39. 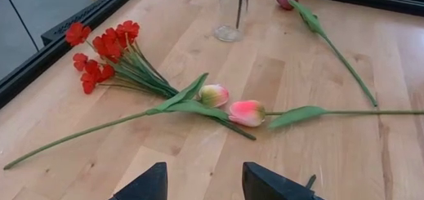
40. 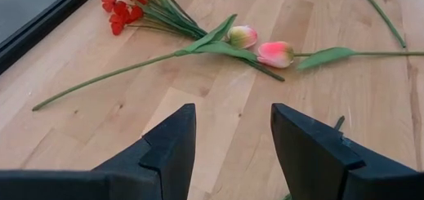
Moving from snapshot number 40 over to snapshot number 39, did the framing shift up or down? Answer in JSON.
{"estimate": "up"}
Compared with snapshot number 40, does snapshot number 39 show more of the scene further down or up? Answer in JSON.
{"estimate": "up"}
